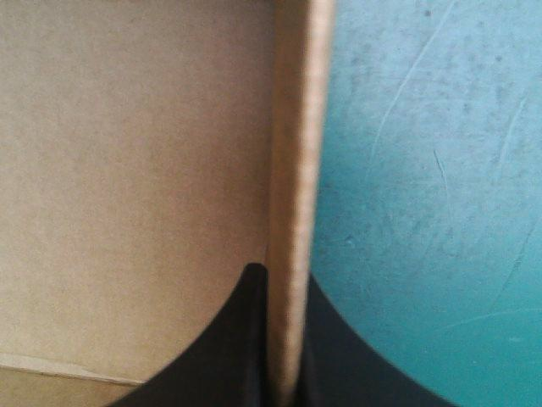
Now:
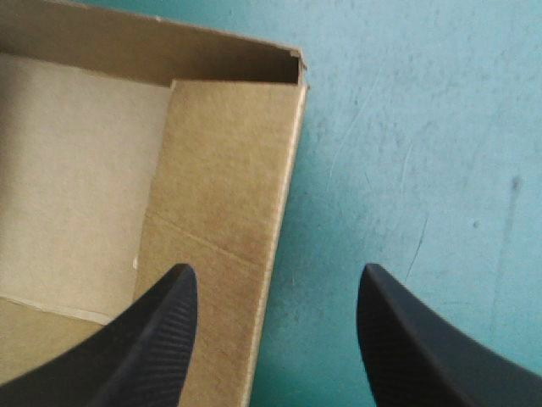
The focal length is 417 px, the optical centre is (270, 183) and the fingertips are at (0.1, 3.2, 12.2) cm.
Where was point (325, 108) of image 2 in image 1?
[369, 26]
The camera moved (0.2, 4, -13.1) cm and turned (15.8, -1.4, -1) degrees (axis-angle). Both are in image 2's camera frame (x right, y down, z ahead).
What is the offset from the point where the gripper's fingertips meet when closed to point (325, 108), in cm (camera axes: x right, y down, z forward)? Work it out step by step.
Match in image 1: (369, 26)
Lens distortion: small
Without the rotation = (369, 26) rotated by (-15.8, 1.4, 1) degrees = (375, 149)
Disparity in x = 375 − 325 = 50 px
Pixels from centre = 375 − 270 = 105 px
Depth = (focal length × move right − pixels from centre × move ahead) / disparity = (417 × 0.2 − 105 × (-13.1)) / 50 = (83.4 − (-1375.5)) / 50 = 1458.9 / 50 = 29.2 cm
Right of the camera = (x − centre x) × depth / focal length = (325 − 270) × 29.2 / 417 = 3.9 cm
Down from the camera = (y − centre y) × depth / focal length = (108 − 183) × 29.2 / 417 = -5.3 cm
From the fingertips = (right, down, depth) − fingertips = (3.9, -5.3, 29.2) − (0.1, 3.2, 12.2) = (3.8, -8.5, 17.0) cm
Between the fingers? no
